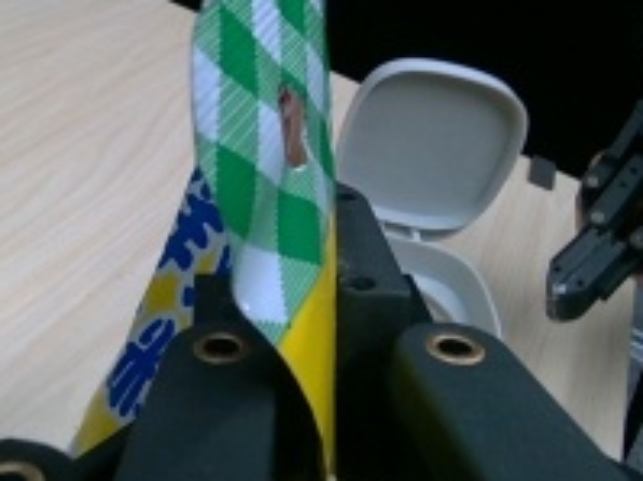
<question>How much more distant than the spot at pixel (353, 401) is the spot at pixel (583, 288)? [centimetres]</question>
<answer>24.9 cm more distance.</answer>
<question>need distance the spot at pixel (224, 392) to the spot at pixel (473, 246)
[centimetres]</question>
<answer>Straight line: 45.9 cm.</answer>
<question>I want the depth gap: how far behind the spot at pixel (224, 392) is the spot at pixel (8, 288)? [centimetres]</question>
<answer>My estimate is 29.5 cm.</answer>
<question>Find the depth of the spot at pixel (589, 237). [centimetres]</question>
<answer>Around 34.4 cm.</answer>
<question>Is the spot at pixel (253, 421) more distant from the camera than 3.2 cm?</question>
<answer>yes</answer>
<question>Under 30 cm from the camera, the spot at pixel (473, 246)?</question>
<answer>no</answer>
